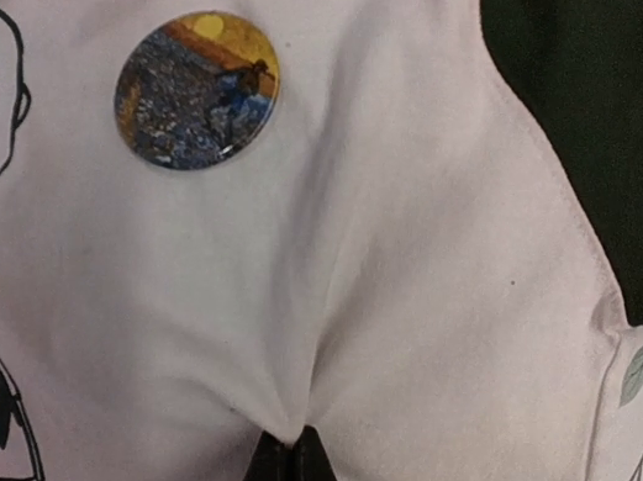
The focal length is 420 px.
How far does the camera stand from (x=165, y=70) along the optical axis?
0.10 m

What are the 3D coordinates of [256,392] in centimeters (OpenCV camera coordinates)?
(-1.5, 3.5, 9.2)

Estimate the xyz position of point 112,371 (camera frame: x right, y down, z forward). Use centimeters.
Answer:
(-5.1, 3.3, 9.2)

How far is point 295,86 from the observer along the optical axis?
3.79 inches

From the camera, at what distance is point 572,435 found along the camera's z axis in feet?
0.32

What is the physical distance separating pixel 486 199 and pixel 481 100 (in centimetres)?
2.5

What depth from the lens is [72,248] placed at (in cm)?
9.4

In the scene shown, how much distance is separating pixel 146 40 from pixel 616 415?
0.17 metres

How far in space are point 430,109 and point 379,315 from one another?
5.0 cm

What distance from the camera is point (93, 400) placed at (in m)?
0.09

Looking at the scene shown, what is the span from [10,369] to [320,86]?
4.49 inches

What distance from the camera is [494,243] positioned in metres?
0.10

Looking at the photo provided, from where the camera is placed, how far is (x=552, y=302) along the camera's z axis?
97 millimetres

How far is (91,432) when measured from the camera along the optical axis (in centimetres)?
9.3

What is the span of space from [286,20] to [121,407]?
0.353 feet

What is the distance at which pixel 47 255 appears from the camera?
9.4 cm

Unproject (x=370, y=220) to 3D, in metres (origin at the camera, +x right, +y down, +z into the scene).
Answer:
(0.011, -0.005, 0.096)

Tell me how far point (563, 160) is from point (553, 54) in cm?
3.1
